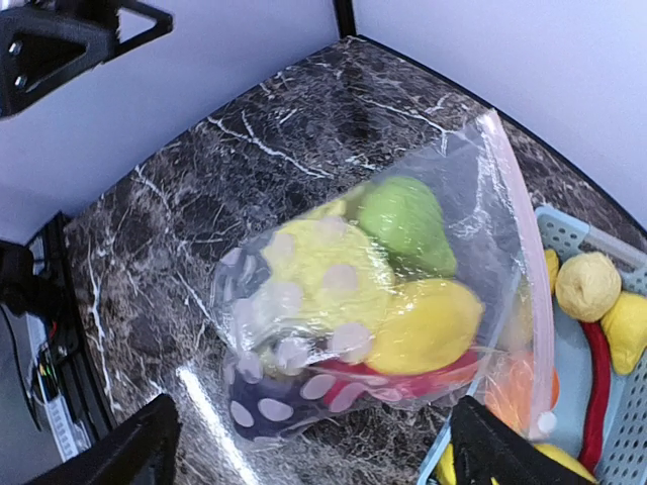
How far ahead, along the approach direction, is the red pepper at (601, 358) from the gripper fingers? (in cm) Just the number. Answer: 12.7
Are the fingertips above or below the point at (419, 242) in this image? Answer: below
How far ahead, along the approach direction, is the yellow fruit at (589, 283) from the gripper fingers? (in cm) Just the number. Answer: 14.9
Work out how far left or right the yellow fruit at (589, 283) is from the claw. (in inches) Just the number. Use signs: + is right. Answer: +10.1
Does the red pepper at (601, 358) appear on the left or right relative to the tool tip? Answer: right
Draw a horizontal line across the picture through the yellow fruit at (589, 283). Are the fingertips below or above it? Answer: below
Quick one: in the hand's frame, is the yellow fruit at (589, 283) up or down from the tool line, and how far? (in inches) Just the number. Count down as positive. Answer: +2.2
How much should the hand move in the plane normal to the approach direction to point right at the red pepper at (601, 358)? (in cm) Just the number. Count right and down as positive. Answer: [+30.5, +13.8]
